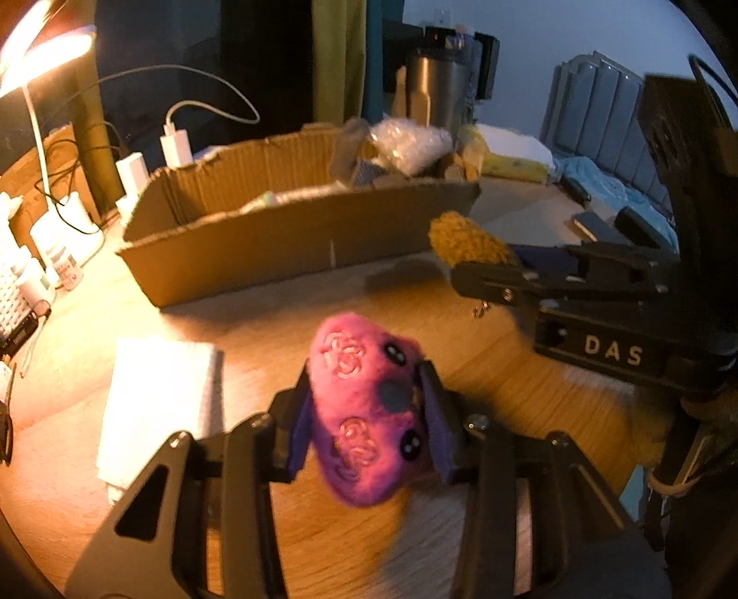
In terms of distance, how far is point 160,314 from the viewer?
174mm

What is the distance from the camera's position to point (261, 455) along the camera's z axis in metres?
0.063

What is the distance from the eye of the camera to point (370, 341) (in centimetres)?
10.5

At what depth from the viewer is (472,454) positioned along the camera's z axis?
0.064m

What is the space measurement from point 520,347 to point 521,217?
17.8cm

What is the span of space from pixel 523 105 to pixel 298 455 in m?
2.145

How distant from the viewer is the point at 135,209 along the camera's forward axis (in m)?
0.155

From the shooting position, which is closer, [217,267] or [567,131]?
[217,267]

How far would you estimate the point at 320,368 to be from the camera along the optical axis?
9.8 cm

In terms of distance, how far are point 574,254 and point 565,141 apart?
200.1cm

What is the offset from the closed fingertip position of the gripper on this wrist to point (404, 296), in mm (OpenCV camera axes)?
(26, -36, 62)

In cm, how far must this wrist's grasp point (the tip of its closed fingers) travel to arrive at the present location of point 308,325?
6.0

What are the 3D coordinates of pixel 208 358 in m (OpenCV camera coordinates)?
(-0.094, 0.036, 0.146)

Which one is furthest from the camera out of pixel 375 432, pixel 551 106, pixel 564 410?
pixel 551 106

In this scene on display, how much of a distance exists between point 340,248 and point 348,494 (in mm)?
152

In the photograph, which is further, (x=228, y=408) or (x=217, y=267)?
(x=217, y=267)

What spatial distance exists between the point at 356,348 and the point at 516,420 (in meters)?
0.107

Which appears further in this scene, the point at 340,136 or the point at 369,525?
the point at 340,136

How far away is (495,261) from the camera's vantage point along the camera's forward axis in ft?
0.442

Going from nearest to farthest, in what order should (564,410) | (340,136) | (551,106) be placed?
(564,410) < (340,136) < (551,106)

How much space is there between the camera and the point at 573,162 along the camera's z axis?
1.161m

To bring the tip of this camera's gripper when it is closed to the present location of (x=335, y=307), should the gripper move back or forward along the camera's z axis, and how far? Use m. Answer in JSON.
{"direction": "forward", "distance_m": 0.055}

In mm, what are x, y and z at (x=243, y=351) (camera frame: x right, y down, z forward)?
(-75, 33, 159)

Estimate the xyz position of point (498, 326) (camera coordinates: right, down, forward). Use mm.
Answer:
(89, 20, 177)

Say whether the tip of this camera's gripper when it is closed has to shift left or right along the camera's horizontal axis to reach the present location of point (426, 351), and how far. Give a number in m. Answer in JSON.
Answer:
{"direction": "right", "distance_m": 0.036}

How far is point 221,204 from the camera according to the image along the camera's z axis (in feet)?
0.798

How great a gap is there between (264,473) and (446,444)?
50 millimetres
